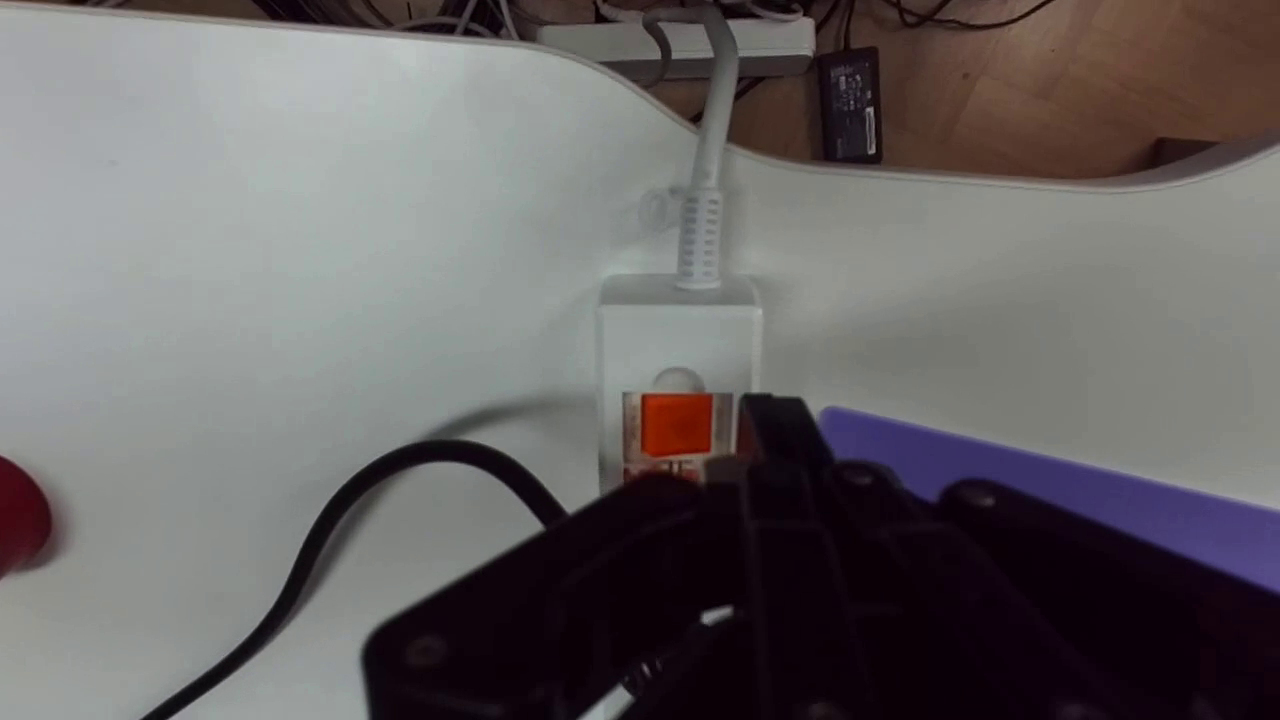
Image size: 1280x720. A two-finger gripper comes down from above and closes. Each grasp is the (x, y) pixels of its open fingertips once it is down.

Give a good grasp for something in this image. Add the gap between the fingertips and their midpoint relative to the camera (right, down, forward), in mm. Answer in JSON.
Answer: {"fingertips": [[568, 289], [781, 293]], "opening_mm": 68, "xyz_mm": [10, -23, 235]}

